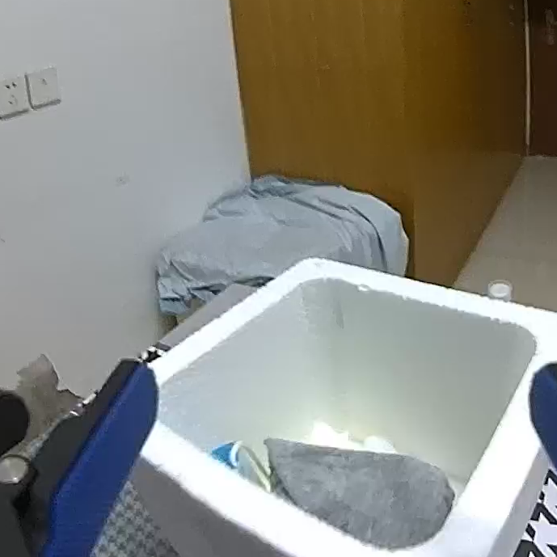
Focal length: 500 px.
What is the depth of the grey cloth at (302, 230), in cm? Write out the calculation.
Real span ~ 69.1 cm
Edges: (158, 257), (398, 213)
Apparent span = sqrt((398 - 158)**2 + (257 - 213)**2) = 244 px
Distance = focal length * real span / apparent span = 500 * 69.1 / 244 = 141.6 cm
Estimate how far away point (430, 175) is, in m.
1.593
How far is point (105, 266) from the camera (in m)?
1.194
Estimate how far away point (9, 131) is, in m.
0.902
